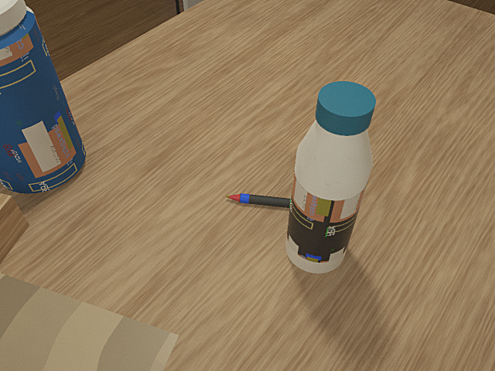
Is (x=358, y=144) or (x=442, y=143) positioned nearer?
(x=358, y=144)

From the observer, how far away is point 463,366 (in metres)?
0.282

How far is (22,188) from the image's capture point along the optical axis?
14.27 inches

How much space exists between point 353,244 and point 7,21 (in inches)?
11.06

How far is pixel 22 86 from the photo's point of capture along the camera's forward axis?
0.302 meters

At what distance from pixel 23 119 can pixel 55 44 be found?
6.982ft

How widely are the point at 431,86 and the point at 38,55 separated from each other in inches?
14.91

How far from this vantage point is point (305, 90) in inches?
18.44

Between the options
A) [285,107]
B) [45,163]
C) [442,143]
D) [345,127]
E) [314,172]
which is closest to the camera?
[345,127]

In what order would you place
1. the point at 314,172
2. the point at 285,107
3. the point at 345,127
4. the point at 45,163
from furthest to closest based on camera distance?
1. the point at 285,107
2. the point at 45,163
3. the point at 314,172
4. the point at 345,127

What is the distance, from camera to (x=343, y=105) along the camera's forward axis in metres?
0.230

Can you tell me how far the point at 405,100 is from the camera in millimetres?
458

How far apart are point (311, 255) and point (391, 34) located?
1.163 ft

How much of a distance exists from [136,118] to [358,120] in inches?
10.66

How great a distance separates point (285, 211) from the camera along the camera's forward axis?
0.363 meters

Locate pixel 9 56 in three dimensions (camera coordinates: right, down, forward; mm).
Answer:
(-152, -82, 285)

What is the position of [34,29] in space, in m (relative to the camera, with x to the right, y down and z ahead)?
(-0.143, -0.104, 0.299)

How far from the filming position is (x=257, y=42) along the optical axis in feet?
1.739

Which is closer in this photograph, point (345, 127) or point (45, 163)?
point (345, 127)

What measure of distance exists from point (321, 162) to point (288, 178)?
139 mm

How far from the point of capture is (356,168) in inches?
9.76

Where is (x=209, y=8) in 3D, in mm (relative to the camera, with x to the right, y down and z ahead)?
(-49, -231, 583)

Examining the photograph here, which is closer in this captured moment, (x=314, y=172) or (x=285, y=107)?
(x=314, y=172)
